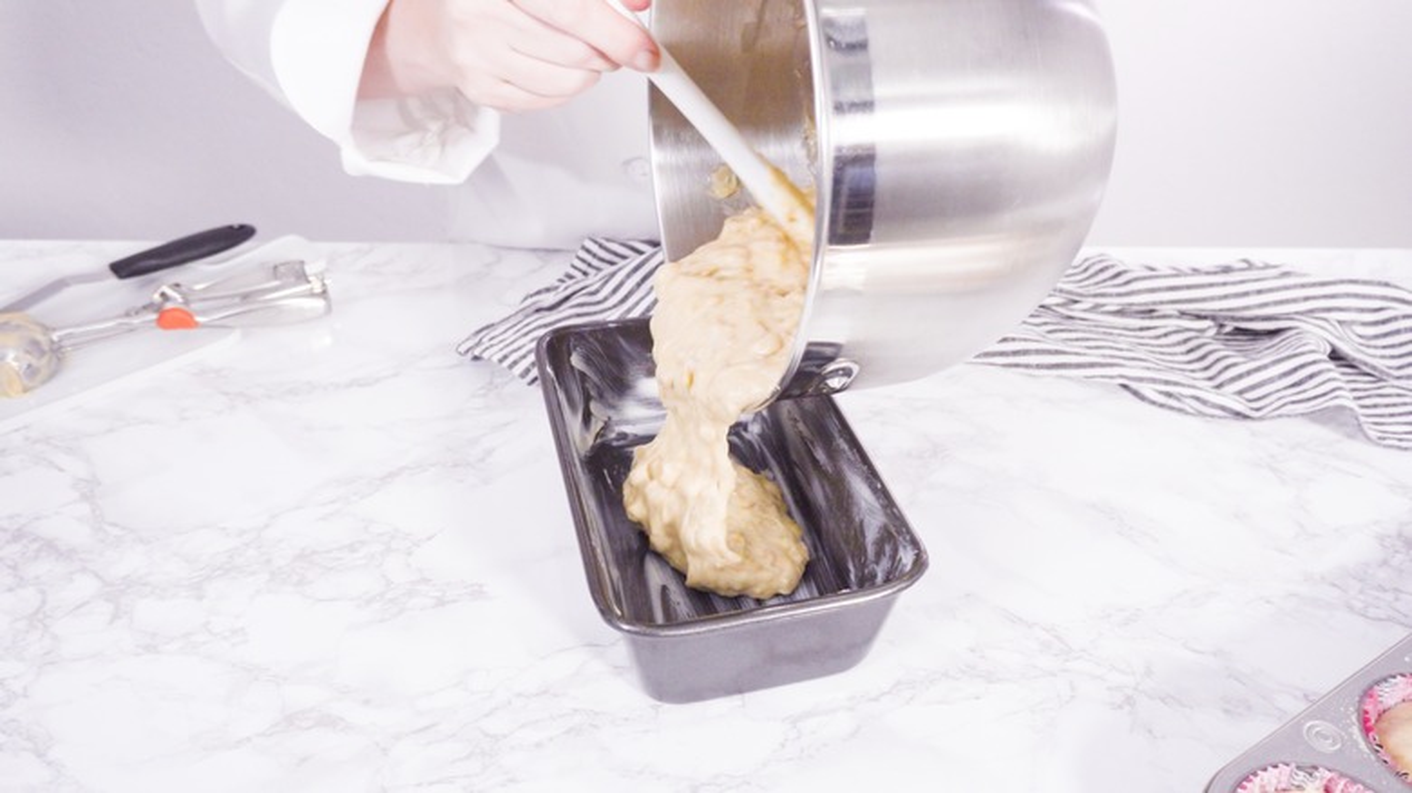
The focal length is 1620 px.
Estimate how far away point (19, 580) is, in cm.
90.8
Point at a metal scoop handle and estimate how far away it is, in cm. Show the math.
Location: (218, 305)
Endpoints: (51, 334), (326, 286)
Span in pixels = √((326 - 51)² + (334 - 286)²) = 279 px
Real span ≈ 18.7 cm
Depth = focal length × real span / span in pixels = 1620 × 18.7 / 279 = 108.6 cm
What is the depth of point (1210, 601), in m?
0.91
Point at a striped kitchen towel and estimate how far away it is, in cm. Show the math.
Location: (1110, 334)
Endpoints: (473, 334), (1407, 355)
Span in pixels = √((1407 - 473)² + (355 - 334)²) = 934 px
Real span ≈ 61.5 cm
Depth = focal length × real span / span in pixels = 1620 × 61.5 / 934 = 106.7 cm
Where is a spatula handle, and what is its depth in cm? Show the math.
Location: (181, 250)
Endpoints: (113, 272), (254, 229)
Span in pixels = √((254 - 113)² + (272 - 229)²) = 147 px
Real span ≈ 10.1 cm
Depth = focal length × real span / span in pixels = 1620 × 10.1 / 147 = 111.3 cm
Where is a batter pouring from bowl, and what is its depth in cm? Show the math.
Location: (703, 404)
Endpoints: (710, 589), (735, 216)
Span in pixels = √((735 - 710)² + (589 - 216)²) = 374 px
Real span ≈ 19.6 cm
Depth = focal length × real span / span in pixels = 1620 × 19.6 / 374 = 84.9 cm
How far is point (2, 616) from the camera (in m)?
0.89
